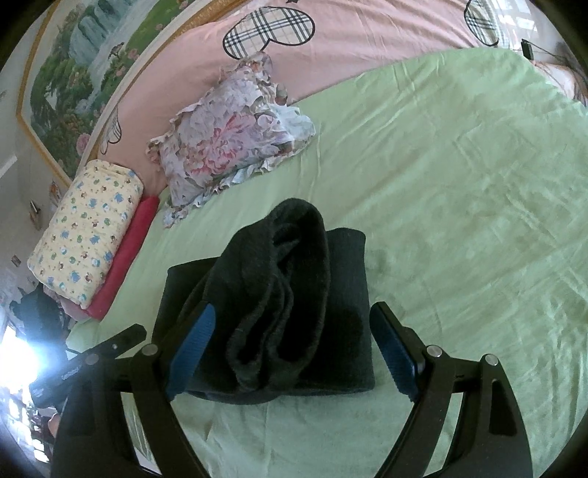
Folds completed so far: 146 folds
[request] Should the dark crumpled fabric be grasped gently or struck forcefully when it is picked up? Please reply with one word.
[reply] Gently
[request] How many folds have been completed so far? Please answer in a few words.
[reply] 146 folds
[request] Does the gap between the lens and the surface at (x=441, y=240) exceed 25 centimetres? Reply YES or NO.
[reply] NO.
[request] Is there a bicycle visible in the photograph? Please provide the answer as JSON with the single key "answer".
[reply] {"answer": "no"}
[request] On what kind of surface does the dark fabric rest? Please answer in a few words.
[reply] A pale green bedsheet
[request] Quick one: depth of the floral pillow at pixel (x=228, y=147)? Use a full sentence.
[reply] In this image, the depth of the floral pillow at pixel (x=228, y=147) is roughly 43.3 centimetres.
